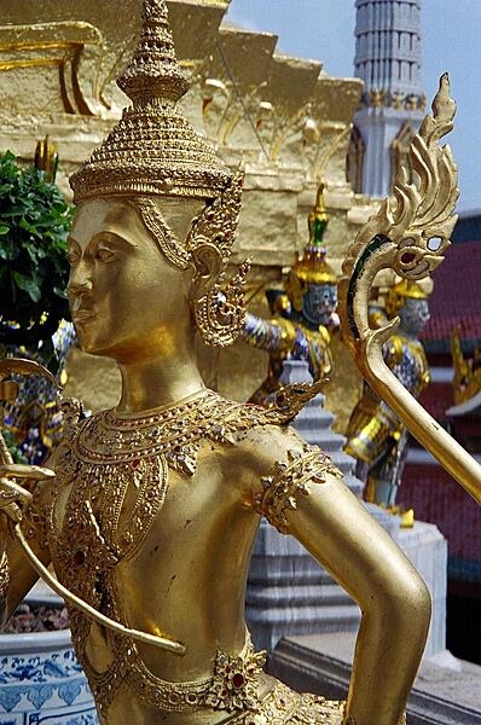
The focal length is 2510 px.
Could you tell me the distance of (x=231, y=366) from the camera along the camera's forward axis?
29.2 feet

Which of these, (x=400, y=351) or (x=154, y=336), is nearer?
(x=154, y=336)

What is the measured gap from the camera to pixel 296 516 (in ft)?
8.23

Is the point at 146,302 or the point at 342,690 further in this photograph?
the point at 342,690

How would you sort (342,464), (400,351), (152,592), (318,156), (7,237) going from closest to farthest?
(152,592)
(7,237)
(342,464)
(400,351)
(318,156)

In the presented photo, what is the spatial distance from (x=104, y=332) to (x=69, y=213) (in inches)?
80.1

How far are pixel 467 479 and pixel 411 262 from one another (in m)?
0.24

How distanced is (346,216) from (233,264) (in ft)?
5.32

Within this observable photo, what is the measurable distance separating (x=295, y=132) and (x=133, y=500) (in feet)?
22.6

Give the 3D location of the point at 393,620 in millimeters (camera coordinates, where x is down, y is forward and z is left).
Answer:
(248, 2416, -147)

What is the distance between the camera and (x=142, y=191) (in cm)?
266

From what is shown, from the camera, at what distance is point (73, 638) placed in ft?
9.23

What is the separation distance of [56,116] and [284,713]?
208 inches

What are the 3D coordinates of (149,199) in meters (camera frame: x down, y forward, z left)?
(-0.17, 2.67, 0.10)

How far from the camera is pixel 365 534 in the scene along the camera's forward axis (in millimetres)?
2471

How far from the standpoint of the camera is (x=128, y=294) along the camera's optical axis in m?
2.65

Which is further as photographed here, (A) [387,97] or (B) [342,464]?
(A) [387,97]

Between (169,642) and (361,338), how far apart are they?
378mm

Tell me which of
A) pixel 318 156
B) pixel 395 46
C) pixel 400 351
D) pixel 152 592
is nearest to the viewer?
pixel 152 592

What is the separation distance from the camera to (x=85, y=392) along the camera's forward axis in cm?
787

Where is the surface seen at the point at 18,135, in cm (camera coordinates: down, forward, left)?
(-67, 744, 66)

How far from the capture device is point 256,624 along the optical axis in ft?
15.6

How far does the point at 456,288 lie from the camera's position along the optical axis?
1099cm
